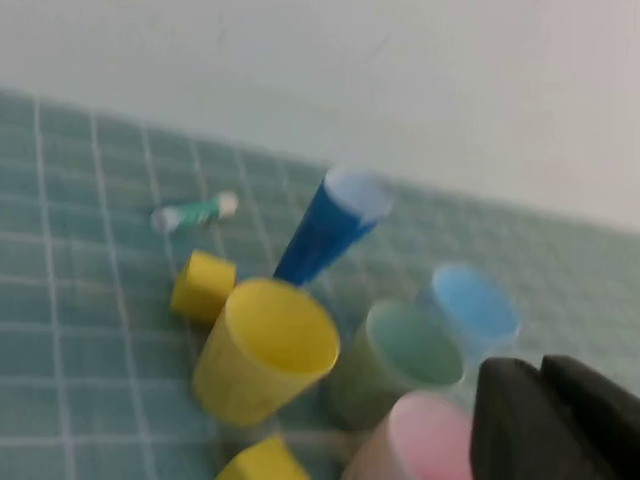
[request] Suppose the frame were flipped horizontally; would the yellow cup @ (272, 343) then be leftward of the green cup @ (402, 353)?
[reply] no
[request] To approach the yellow cup @ (272, 343) from the side away from the green cup @ (402, 353), do I come in from the right or left, in the camera view?
[reply] left
